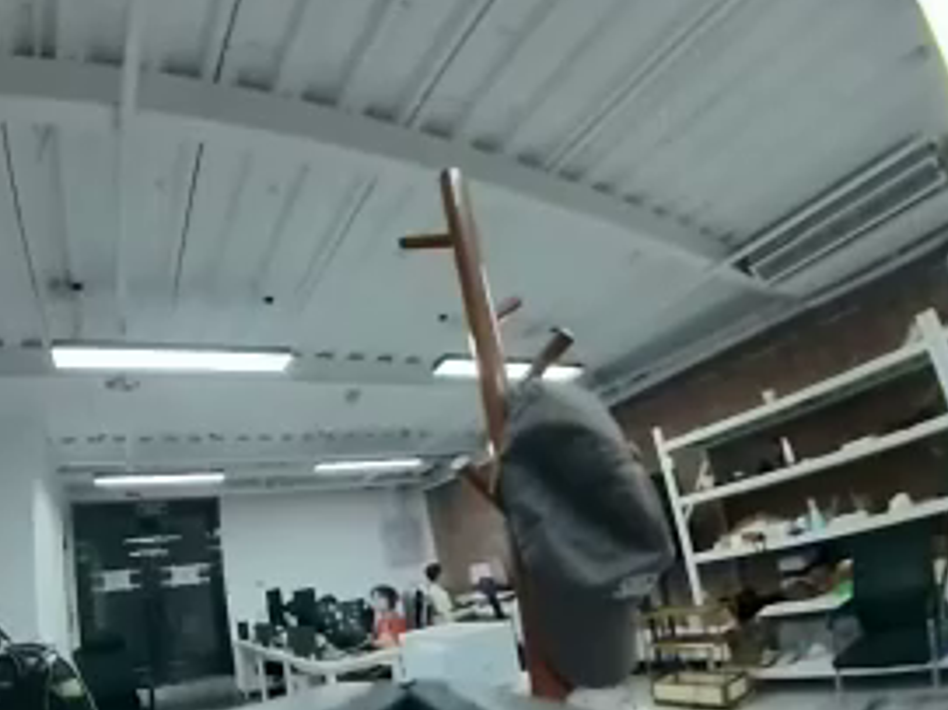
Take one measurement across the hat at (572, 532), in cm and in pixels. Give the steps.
Actual span: about 12.0 cm
Opposite edges: (517, 545), (664, 513)
Apparent span = sqrt((664 - 517)^2 + (545 - 513)^2) = 150 px
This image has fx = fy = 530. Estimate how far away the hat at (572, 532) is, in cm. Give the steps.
Distance = focal length * actual span / apparent span = 530 * 12.0 / 150 = 42.4 cm
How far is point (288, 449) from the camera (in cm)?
470.8
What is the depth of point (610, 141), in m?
2.09
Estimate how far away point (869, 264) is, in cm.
279.2
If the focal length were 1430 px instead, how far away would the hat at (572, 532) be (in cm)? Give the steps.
Distance = focal length * actual span / apparent span = 1430 * 12.0 / 150 = 114.4 cm
